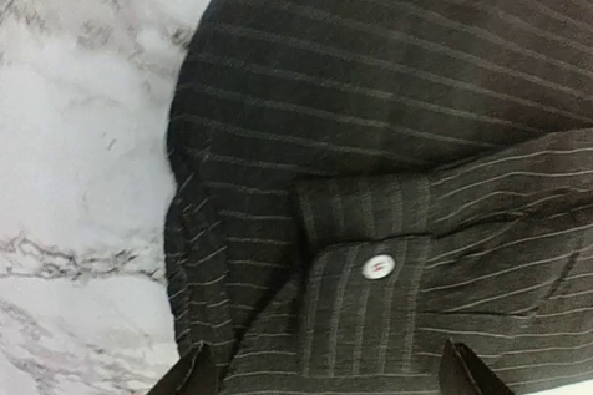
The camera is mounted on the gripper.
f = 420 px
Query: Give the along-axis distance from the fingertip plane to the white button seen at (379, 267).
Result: Approximately 0.070 m
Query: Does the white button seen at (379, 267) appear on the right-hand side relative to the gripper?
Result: Yep
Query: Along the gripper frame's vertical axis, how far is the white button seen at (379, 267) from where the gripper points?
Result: Down: 0.027 m
